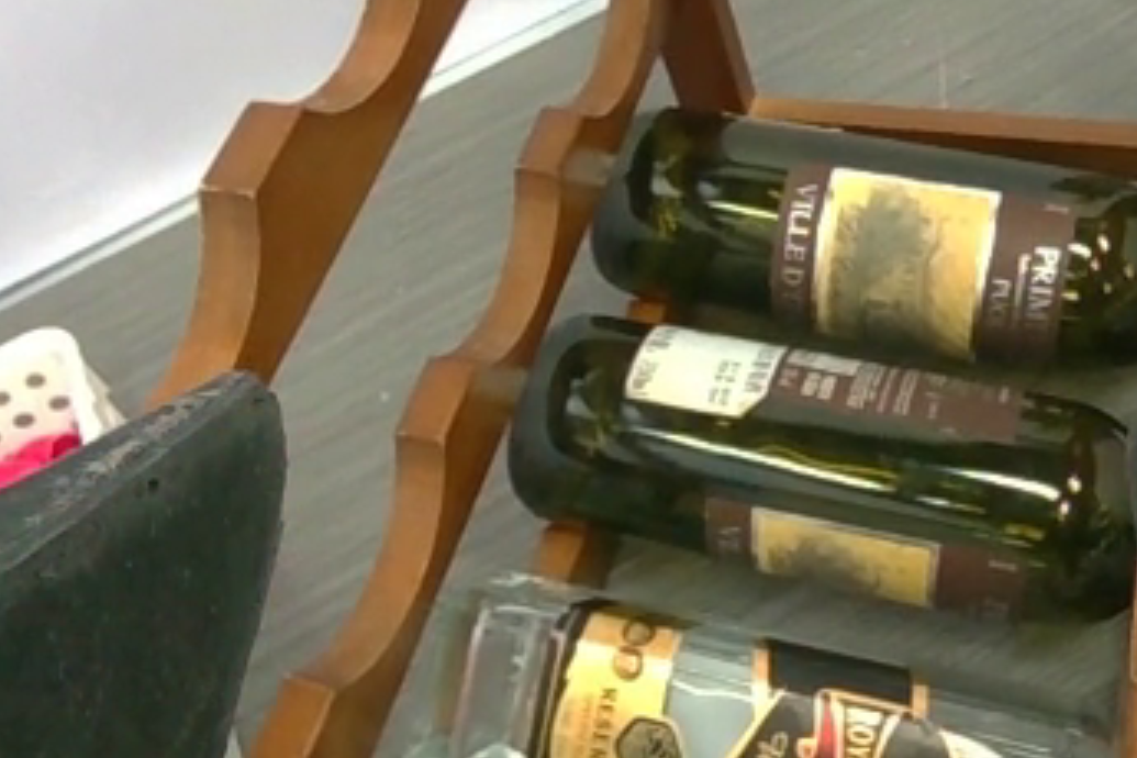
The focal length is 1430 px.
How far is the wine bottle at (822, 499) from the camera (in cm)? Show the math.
True size ≈ 6.9 cm
Edges: (808, 578), (849, 361)
Size in the image = √((849 − 808)² + (578 − 361)²) = 221 px
Distance = focal length × true size ÷ size in the image = 1430 × 6.9 ÷ 221 = 44.6 cm
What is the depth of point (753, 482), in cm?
44.4
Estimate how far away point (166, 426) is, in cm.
12.4
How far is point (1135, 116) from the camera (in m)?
0.596
